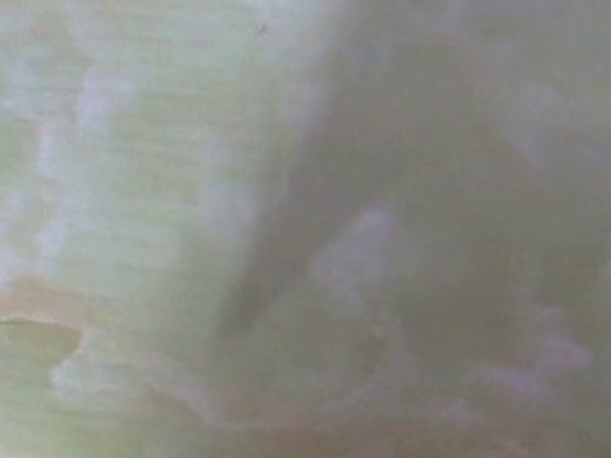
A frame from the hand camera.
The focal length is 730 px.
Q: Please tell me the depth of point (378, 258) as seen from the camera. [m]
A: Depth: 0.105 metres.
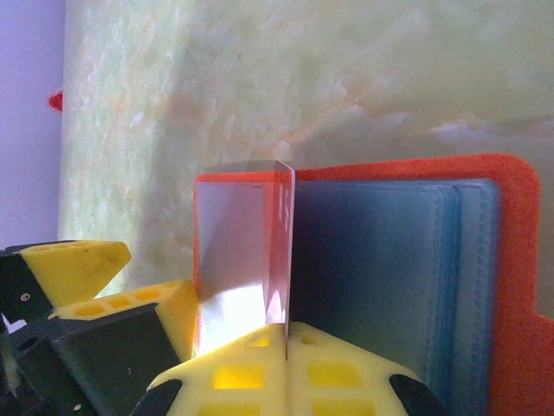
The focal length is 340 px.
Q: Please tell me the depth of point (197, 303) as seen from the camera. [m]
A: Depth: 0.172 metres.
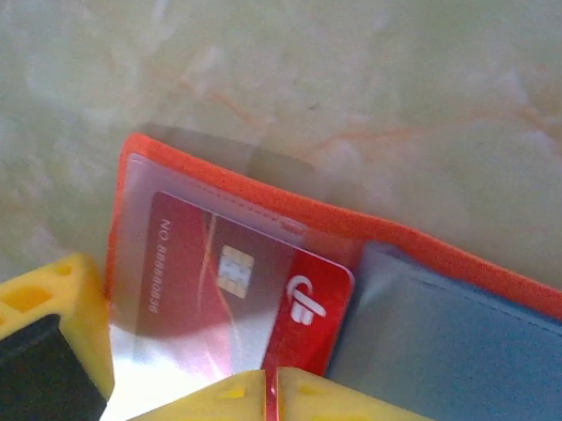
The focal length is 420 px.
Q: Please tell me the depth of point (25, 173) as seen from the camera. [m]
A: Depth: 0.137 metres.
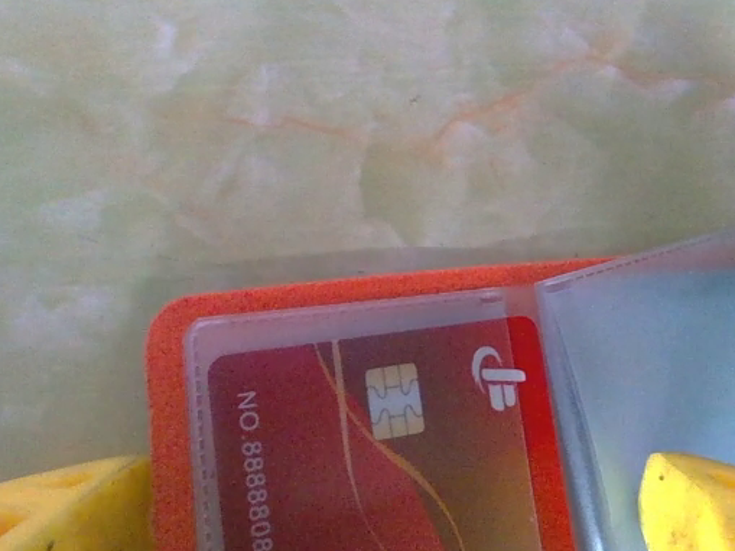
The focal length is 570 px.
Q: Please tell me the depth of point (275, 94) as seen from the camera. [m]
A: Depth: 0.107 metres.
